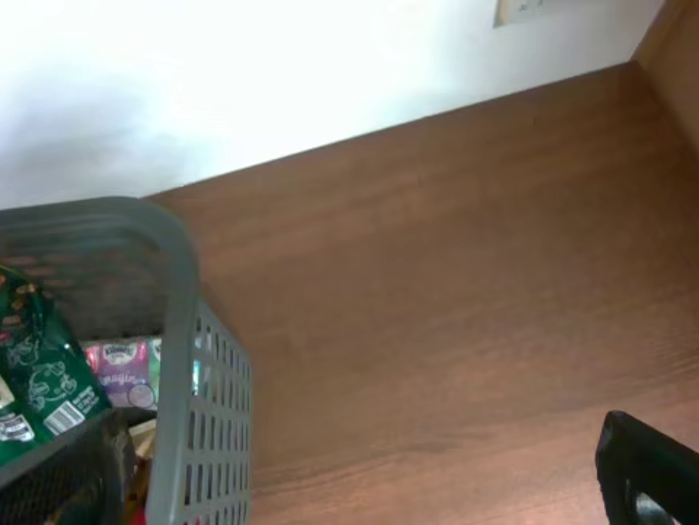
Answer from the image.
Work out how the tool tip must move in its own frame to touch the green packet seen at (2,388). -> left by 28.8 centimetres, down by 17.3 centimetres, forward by 22.0 centimetres
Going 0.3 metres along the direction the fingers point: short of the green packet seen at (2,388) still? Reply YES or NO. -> NO
